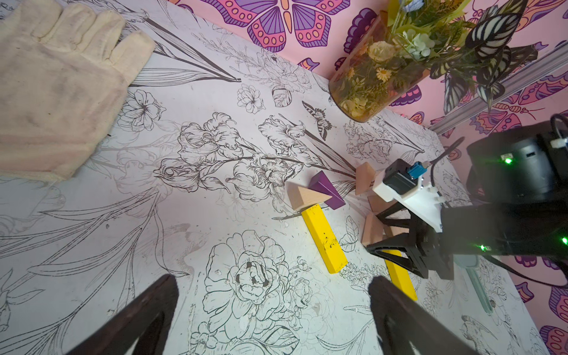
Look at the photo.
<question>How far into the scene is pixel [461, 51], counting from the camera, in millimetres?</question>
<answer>around 331 mm</answer>
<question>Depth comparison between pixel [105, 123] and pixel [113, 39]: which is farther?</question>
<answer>pixel [113, 39]</answer>
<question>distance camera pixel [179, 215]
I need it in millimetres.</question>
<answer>around 228 mm</answer>
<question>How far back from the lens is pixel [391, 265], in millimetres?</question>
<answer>around 334 mm</answer>
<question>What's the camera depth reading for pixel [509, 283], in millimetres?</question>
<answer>around 525 mm</answer>
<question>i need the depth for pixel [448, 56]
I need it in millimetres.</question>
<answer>around 332 mm</answer>
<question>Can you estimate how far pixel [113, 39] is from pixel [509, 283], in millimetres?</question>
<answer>around 983 mm</answer>
